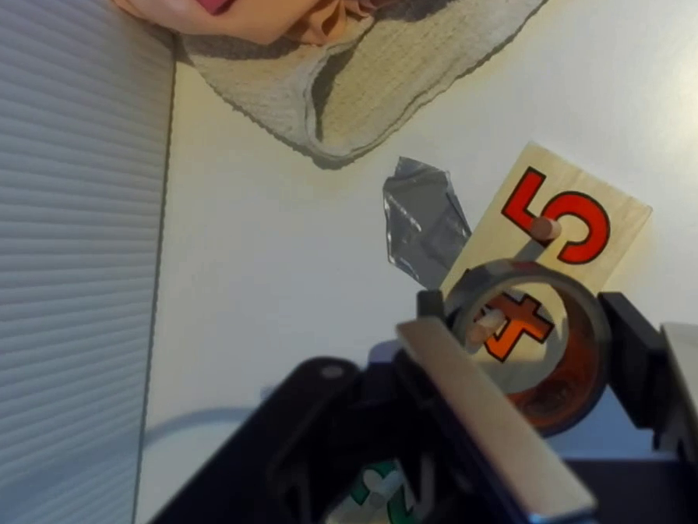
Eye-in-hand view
Q1. Give me the width of the shiny grey scrap, please. (Unit: m) Answer in JSON.
A1. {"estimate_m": 0.043}

Q2. What is the distance between the camera and the shiny grey scrap? (Unit: m) Answer in JSON.
A2. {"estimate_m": 0.248}

Q3. Between the shiny grey scrap at pixel (424, 221) and the black tape at pixel (583, 352), what's the distance? (Unit: m) Answer in JSON.
A3. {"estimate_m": 0.104}

